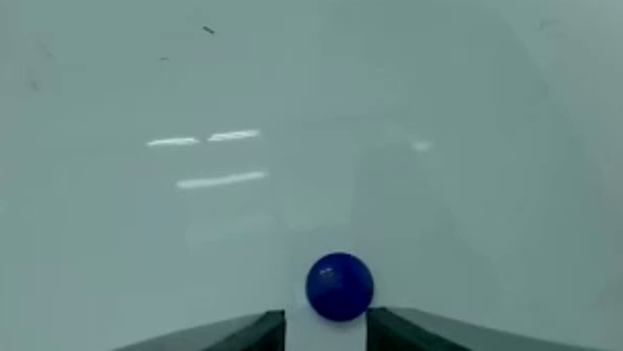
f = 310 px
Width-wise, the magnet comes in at 2.8 centimetres.
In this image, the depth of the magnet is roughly 12.2 centimetres.
